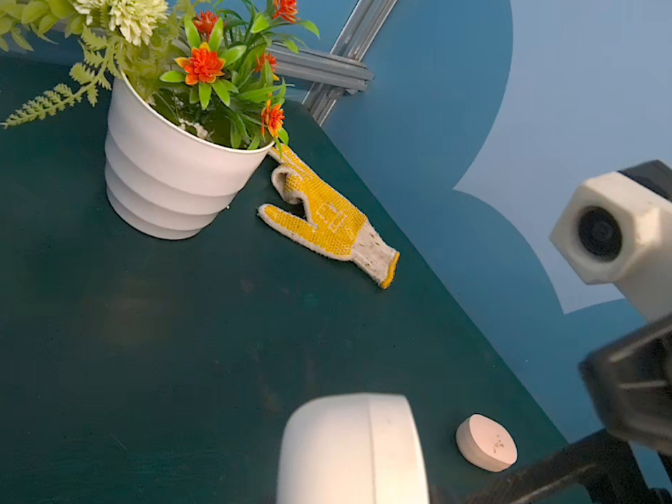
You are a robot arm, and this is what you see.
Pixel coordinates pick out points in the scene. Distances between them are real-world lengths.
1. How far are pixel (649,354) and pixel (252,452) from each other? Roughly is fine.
292 millimeters
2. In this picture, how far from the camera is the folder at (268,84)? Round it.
I can't see the folder here.
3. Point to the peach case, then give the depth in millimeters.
(487,440), 442 millimeters
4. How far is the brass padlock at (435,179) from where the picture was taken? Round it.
No brass padlock in view, so I can't say.
